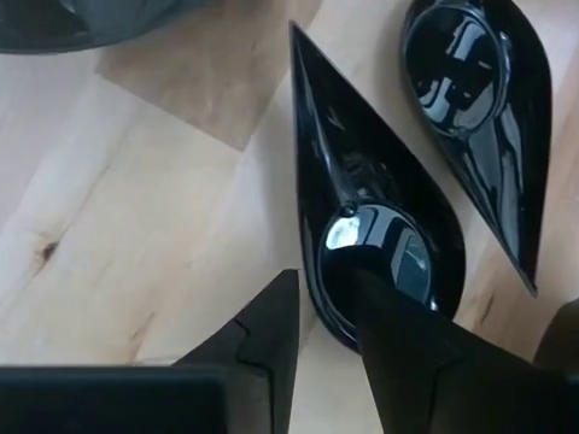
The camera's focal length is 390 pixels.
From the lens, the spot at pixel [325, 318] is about 11 centimeters away.
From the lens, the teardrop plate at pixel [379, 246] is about 11 centimeters away.
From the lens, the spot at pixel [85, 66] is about 11 centimeters away.
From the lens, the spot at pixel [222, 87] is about 11 centimeters away.
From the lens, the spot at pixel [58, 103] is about 11 centimeters away.
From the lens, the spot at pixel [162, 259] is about 11 centimeters away.
